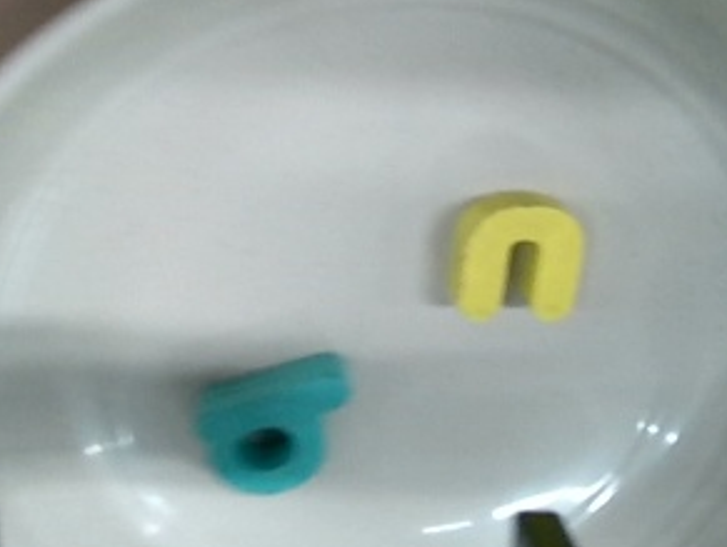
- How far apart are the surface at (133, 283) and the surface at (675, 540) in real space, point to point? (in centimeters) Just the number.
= 13.3
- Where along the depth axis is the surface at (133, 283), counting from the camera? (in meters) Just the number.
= 0.183
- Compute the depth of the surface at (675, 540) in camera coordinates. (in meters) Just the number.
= 0.224
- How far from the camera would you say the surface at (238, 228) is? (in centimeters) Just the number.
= 18.1
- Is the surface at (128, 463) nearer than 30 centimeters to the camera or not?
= yep
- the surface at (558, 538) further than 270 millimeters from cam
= nope
